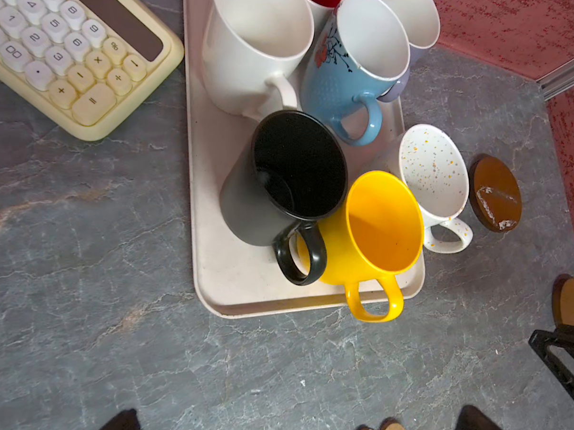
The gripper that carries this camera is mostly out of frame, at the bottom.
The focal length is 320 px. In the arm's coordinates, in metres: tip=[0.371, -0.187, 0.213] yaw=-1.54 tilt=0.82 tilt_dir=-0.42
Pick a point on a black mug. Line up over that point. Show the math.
Black mug: pixel (286, 184)
Spot straight below the gripper: (191, 364)
Offset right in the picture ≈ 0.079 m
Offset up in the picture ≈ 0.162 m
Picture right, in the arm's axes = (cos(yaw), sin(yaw)) = (cos(-1.54), sin(-1.54)) = (0.031, -1.000)
Picture up, in the arm's axes = (-sin(yaw), cos(yaw)) = (1.000, 0.031)
Move = offset right × picture right + offset up × picture up = 0.079 × (0.031, -1.000) + 0.162 × (1.000, 0.031) = (0.164, -0.074) m
Target = tip + move = (0.371, -0.187) + (0.164, -0.074) = (0.535, -0.261) m
Distance to move = √(0.164² + (-0.074)²) = 0.180 m
Lined up already (within 0.02 m)? 0.180 ≥ 0.02, so no
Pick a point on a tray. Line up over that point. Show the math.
Tray: pixel (242, 285)
Spot straight below the gripper: (191, 364)
Offset right in the picture ≈ 0.039 m
Offset up in the picture ≈ 0.064 m
Picture right, in the arm's axes = (cos(yaw), sin(yaw)) = (cos(-1.54), sin(-1.54)) = (0.031, -1.000)
Picture up, in the arm's axes = (-sin(yaw), cos(yaw)) = (1.000, 0.031)
Move = offset right × picture right + offset up × picture up = 0.039 × (0.031, -1.000) + 0.064 × (1.000, 0.031) = (0.065, -0.037) m
Target = tip + move = (0.371, -0.187) + (0.065, -0.037) = (0.436, -0.224) m
Distance to move = √(0.065² + (-0.037)²) = 0.075 m
Lined up already (within 0.02 m)? 0.075 ≥ 0.02, so no
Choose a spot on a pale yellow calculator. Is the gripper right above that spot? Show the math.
Pale yellow calculator: pixel (51, 24)
Spot straight below the gripper: (191, 364)
Offset right in the picture ≈ -0.130 m
Offset up in the picture ≈ 0.244 m
Picture right, in the arm's axes = (cos(yaw), sin(yaw)) = (cos(-1.54), sin(-1.54)) = (0.031, -1.000)
Picture up, in the arm's axes = (-sin(yaw), cos(yaw)) = (1.000, 0.031)
Move = offset right × picture right + offset up × picture up = -0.130 × (0.031, -1.000) + 0.244 × (1.000, 0.031) = (0.240, 0.138) m
Target = tip + move = (0.371, -0.187) + (0.240, 0.138) = (0.611, -0.049) m
Distance to move = √(0.240² + 0.138²) = 0.277 m
Lined up (within 0.02 m)? 0.277 ≥ 0.02, so no
